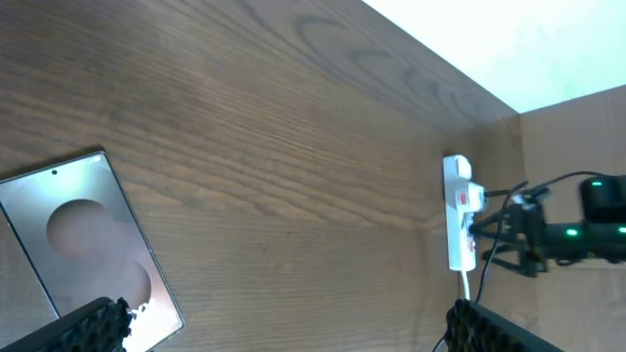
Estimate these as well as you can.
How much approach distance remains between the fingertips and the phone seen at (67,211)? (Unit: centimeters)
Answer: 15.4
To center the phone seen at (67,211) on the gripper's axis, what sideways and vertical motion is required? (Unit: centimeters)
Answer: 16.2 to the left; 5.1 down
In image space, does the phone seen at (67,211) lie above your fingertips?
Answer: yes
